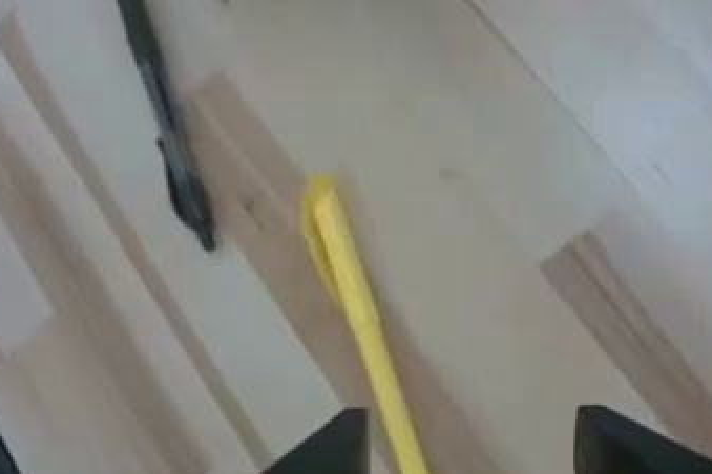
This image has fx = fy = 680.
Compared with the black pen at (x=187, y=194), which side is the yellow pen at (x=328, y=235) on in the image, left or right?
right
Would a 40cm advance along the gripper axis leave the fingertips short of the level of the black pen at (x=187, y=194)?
no
